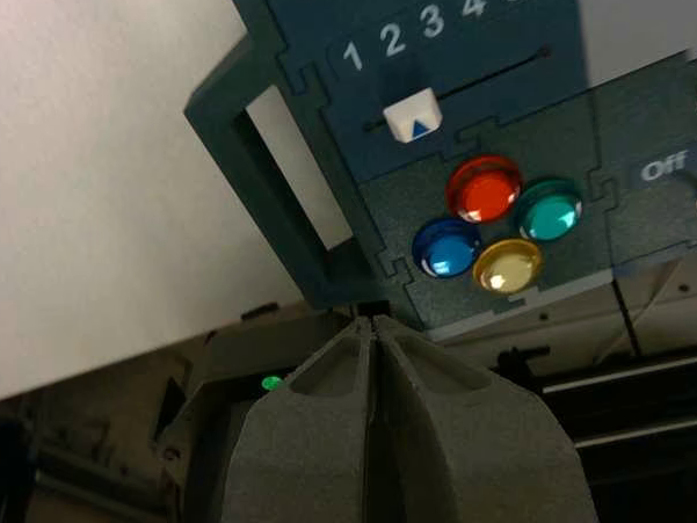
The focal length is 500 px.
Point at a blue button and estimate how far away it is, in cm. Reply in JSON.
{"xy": [447, 248], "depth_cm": 22.9}
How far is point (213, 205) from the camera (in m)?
0.322
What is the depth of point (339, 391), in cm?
8.9
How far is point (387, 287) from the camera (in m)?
0.249
